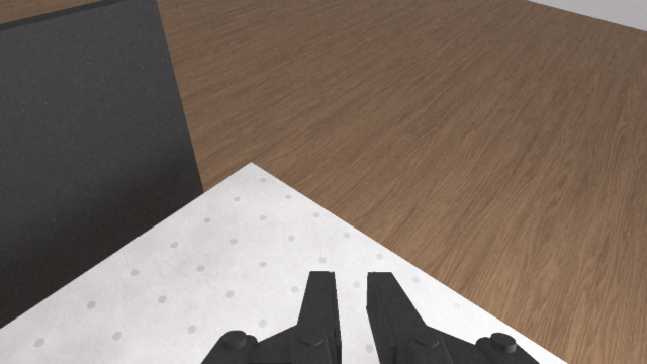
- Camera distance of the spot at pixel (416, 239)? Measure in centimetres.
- 144.9 centimetres or so.
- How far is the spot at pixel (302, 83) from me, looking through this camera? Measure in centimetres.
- That's 227.1 centimetres.
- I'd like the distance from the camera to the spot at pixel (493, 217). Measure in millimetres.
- The camera is 1556 millimetres from the spot at pixel (493, 217).
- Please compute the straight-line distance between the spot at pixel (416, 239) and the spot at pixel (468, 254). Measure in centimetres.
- They're about 20.8 centimetres apart.
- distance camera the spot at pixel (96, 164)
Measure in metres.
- 0.535 metres or so.
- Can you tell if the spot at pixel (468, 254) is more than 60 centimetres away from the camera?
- Yes
